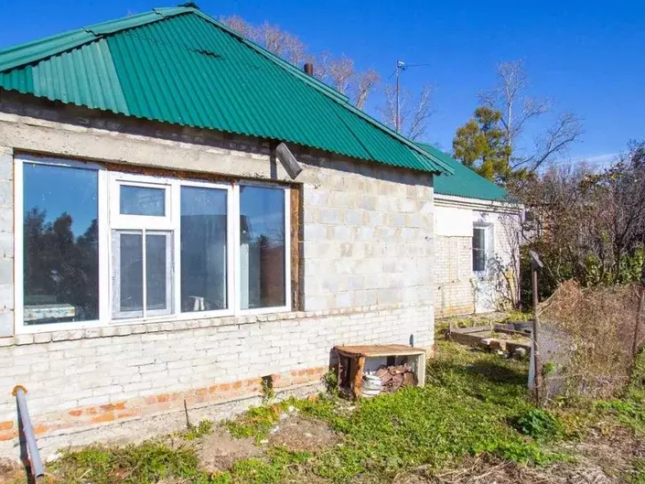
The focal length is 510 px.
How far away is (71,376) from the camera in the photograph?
15.4 feet

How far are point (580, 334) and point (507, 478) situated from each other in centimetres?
274

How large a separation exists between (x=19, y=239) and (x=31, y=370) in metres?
1.18

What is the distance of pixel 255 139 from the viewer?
605 cm

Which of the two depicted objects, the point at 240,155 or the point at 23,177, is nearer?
the point at 23,177

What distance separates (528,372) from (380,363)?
2422 mm

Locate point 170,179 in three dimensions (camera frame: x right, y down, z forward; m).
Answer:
(-1.63, -0.67, 5.42)

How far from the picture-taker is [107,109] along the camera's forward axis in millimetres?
4764

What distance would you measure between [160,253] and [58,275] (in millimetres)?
1014

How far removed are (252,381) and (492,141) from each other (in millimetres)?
24993

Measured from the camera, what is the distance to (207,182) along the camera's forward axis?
5739 millimetres

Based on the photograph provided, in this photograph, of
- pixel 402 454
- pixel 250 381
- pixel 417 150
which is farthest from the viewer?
pixel 417 150

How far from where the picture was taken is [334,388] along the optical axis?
676 centimetres

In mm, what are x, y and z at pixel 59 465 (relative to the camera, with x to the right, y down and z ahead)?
(-2343, 1982, 4484)

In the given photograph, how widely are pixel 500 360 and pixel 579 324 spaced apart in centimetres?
264

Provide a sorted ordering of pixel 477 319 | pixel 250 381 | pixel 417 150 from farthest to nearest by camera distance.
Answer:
pixel 477 319 > pixel 417 150 > pixel 250 381

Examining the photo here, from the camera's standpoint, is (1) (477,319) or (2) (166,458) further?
(1) (477,319)

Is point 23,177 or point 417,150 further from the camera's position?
point 417,150

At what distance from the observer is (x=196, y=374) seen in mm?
5518

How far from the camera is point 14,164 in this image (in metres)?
4.46

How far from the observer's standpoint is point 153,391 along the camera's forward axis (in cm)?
522

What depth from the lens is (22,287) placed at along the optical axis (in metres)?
4.52

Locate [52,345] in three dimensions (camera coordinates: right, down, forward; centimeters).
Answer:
(-246, 94, 458)
